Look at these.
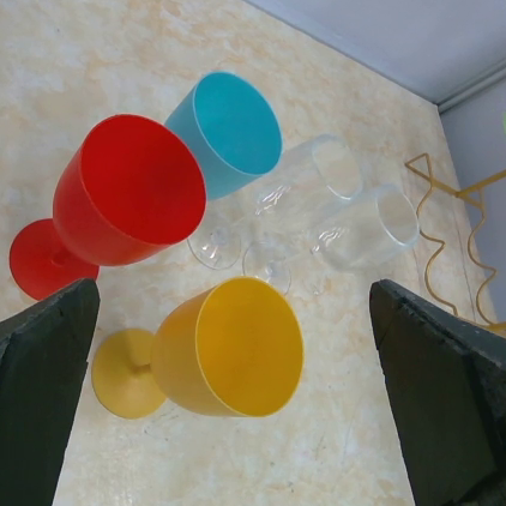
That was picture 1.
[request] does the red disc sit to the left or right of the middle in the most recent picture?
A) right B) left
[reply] B)
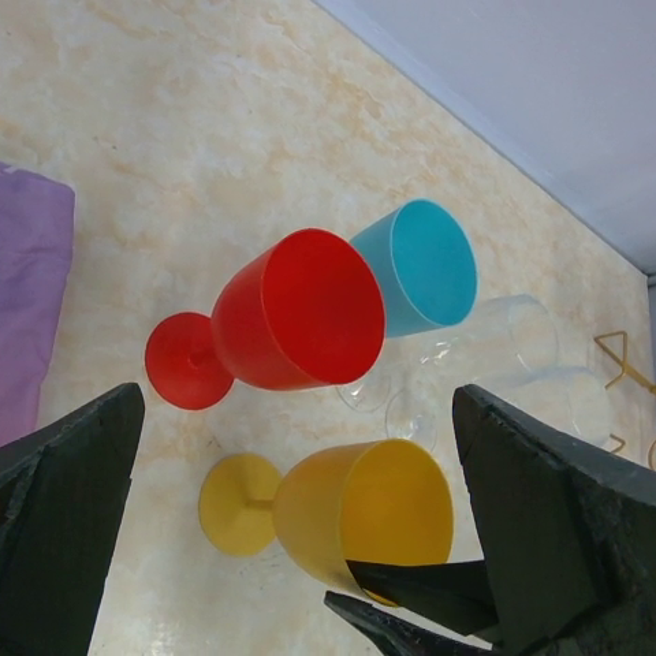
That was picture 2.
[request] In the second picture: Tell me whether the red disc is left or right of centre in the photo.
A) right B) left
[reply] B)
